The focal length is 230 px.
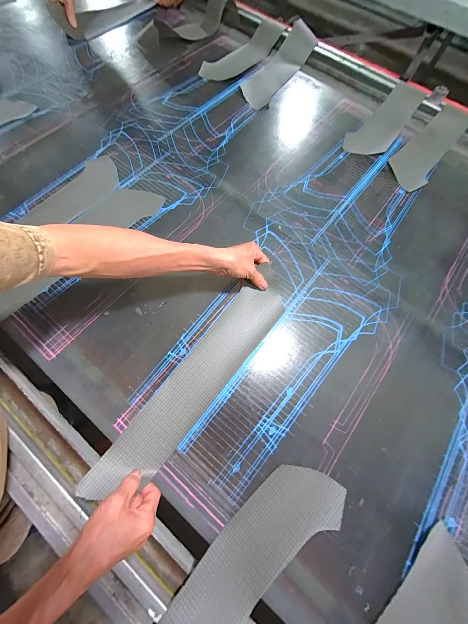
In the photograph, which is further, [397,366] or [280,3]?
[280,3]

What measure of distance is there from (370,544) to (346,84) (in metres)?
1.08

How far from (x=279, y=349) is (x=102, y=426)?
330mm

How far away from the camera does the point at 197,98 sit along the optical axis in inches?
25.67

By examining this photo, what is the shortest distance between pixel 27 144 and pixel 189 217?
0.47 metres

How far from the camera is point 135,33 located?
728 mm

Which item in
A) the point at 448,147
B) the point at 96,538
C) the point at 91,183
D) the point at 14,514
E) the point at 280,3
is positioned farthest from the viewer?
the point at 280,3

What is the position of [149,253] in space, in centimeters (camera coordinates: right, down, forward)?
(-12.6, -8.6, 33.6)

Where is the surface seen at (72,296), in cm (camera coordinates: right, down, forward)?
(-31.9, -3.1, 44.8)

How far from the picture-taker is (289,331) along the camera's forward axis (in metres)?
0.44

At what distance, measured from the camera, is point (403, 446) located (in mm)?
379

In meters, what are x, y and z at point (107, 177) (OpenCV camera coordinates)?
(-0.303, -0.323, 0.543)

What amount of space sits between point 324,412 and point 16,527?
1.912ft

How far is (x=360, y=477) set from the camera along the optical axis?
0.37 metres

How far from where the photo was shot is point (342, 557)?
0.33m

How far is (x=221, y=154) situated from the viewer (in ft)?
1.90

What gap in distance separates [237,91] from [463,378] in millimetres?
896

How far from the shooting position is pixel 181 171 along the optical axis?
0.56 metres

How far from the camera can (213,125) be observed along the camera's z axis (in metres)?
0.60

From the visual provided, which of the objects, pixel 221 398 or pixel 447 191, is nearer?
pixel 221 398

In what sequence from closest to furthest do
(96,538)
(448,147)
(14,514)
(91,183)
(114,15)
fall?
(96,538) < (14,514) < (91,183) < (448,147) < (114,15)

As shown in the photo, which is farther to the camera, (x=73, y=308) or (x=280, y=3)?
(x=280, y=3)

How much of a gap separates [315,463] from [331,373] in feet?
0.49
